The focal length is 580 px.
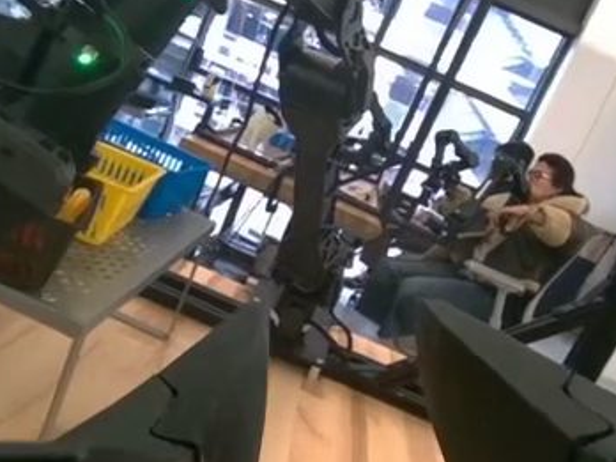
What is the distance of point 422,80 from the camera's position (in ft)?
13.732

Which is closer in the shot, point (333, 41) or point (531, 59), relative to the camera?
point (333, 41)

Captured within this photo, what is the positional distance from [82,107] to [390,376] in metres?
0.585

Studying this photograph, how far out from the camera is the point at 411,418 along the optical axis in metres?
0.745

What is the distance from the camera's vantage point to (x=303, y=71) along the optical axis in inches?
20.21

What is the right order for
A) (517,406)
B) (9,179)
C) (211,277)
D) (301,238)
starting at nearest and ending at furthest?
(517,406)
(9,179)
(301,238)
(211,277)

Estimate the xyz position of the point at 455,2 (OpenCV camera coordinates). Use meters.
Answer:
(1.057, -1.635, 4.097)

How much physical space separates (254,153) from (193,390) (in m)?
2.174

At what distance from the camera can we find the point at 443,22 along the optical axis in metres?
4.137

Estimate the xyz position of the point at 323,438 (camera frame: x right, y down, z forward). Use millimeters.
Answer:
(16, 224, 622)

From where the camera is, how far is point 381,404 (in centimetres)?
74.7

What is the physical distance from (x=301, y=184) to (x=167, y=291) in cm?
27.1

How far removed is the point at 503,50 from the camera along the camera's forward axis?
164.86 inches

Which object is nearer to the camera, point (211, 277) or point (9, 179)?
point (9, 179)

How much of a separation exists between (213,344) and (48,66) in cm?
25.4

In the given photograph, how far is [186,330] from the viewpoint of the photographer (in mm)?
719

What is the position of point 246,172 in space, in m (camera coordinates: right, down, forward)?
(-0.222, -0.212, 2.082)

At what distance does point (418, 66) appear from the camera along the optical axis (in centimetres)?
421.3

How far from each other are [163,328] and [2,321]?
0.607 feet

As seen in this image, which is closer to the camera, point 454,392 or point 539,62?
point 454,392

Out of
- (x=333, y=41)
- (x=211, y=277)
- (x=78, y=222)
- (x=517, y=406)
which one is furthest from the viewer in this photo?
(x=211, y=277)

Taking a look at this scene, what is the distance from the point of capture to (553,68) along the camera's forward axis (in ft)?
13.559
